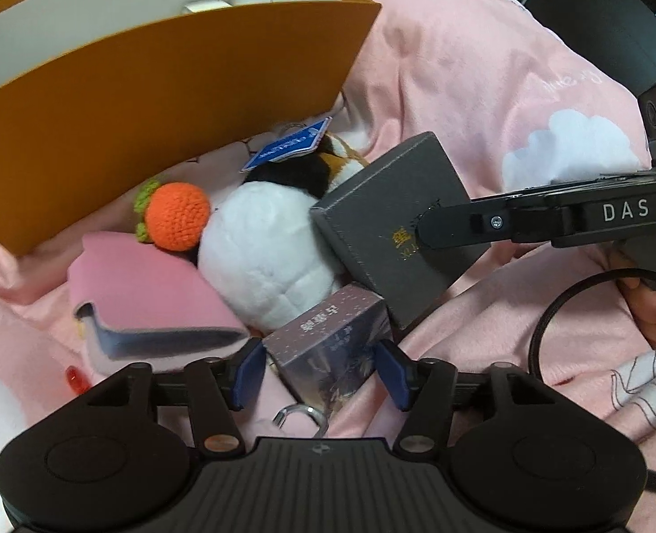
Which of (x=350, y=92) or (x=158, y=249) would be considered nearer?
(x=158, y=249)

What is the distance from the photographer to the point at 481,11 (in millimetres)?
234

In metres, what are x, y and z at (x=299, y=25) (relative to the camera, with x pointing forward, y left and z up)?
(0.164, 0.016, 0.148)

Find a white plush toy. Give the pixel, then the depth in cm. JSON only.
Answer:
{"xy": [270, 246], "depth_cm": 15.7}

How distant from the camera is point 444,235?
145 millimetres

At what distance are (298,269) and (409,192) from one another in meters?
0.065

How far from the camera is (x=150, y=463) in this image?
47mm

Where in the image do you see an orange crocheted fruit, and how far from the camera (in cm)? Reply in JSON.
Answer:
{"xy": [179, 215], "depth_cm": 17.0}

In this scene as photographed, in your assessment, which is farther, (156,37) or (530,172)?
(530,172)

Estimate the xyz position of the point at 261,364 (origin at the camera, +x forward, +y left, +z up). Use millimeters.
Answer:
(130, 27, -40)

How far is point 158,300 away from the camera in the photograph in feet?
0.447

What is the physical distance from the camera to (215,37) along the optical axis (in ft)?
0.445

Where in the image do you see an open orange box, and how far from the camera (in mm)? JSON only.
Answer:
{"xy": [163, 90], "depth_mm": 144}

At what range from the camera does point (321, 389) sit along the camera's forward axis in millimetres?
138

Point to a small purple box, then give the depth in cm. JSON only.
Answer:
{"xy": [333, 340], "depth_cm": 13.4}

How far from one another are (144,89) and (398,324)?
0.581 feet

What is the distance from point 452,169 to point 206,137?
6.18 inches

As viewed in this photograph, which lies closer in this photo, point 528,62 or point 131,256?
point 131,256

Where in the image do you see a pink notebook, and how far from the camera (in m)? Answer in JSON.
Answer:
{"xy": [141, 291], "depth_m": 0.137}

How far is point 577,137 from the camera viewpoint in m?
0.194

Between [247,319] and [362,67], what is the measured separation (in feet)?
0.774

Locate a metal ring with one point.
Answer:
[301,416]

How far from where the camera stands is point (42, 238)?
15.3 centimetres
